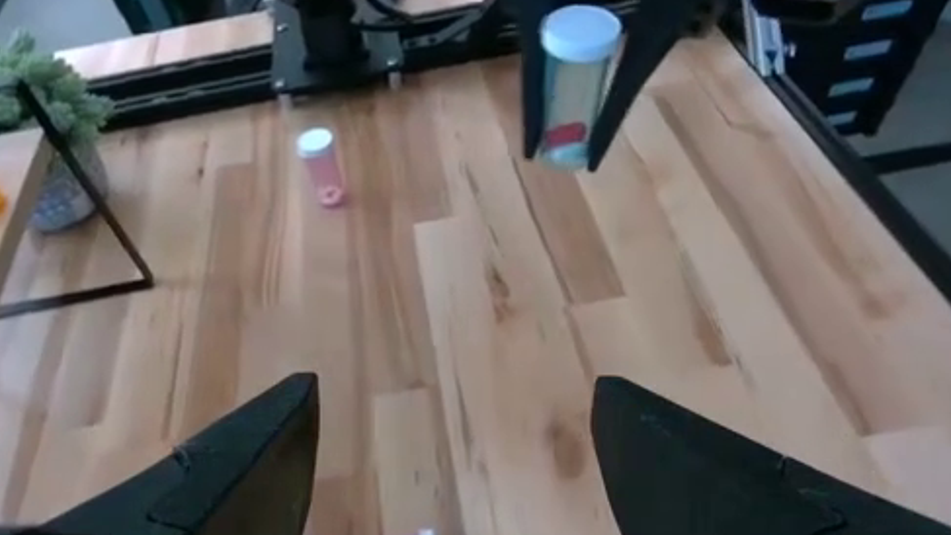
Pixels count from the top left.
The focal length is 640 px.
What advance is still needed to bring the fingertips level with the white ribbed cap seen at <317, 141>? 0.385 metres
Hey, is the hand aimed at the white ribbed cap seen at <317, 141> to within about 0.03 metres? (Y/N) N
